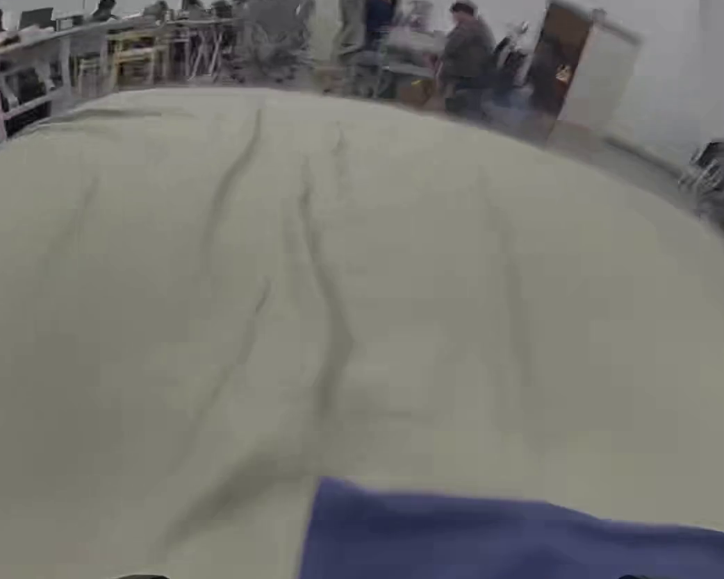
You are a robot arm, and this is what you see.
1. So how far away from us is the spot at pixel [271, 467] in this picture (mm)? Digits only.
180
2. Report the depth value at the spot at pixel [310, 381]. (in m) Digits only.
0.228
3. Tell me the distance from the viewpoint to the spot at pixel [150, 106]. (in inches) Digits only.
30.6
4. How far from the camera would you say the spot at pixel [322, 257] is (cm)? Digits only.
33.8
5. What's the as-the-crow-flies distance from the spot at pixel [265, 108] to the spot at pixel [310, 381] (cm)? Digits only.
71.8
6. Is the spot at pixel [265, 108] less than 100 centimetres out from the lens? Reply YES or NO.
YES
